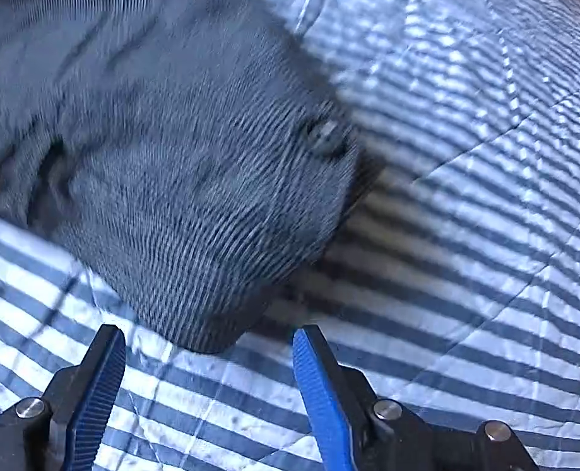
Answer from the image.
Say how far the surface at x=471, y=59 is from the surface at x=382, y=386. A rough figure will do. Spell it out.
Thirty-two centimetres.

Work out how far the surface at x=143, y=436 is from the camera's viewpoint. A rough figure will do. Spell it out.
Sixteen centimetres.

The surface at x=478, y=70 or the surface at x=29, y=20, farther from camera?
The surface at x=478, y=70.

